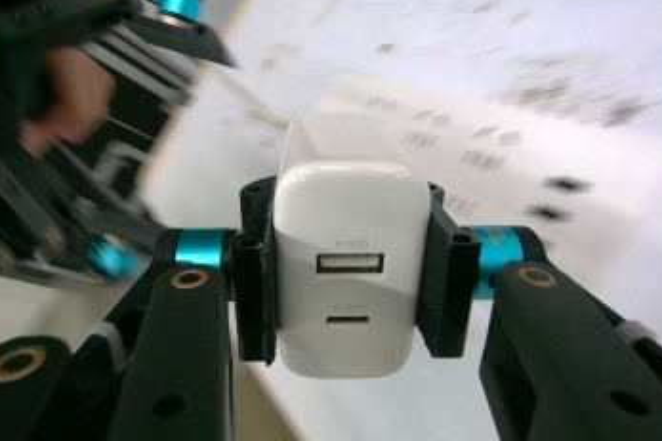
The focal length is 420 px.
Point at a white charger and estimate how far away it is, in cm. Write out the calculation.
Location: (351, 195)
Edge pixels: (275, 246), (424, 246)
Size in the image = 424 - 275 = 149 px
Actual size ~ 3.2 cm
Distance from the camera = focal length * actual size / size in the image = 420 * 3.2 / 149 = 9.0 cm
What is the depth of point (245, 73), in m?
0.483
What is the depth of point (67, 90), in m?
0.188
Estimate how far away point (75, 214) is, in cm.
16.0
